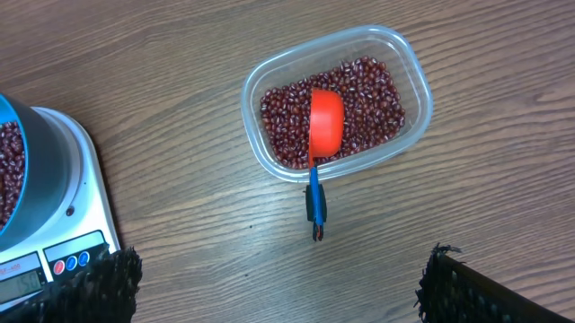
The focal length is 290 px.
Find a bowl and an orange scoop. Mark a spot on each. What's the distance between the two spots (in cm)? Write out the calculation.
Bowl: pixel (310, 58), depth ~ 27.1 cm
Orange scoop: pixel (326, 115), depth ~ 25.0 cm
Difference across the image ~ 5.7 cm
Depth difference = 27.1 - 25.0 = 2.1 cm
Total distance = sqrt(difference across the image**2 + depth difference**2) = sqrt(5.7**2 + 2.1**2) = 6.1 cm
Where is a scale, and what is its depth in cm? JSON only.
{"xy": [75, 236], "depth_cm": 30.6}
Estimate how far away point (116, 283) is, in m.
0.081
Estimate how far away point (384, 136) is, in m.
0.285
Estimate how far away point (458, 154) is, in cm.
31.0
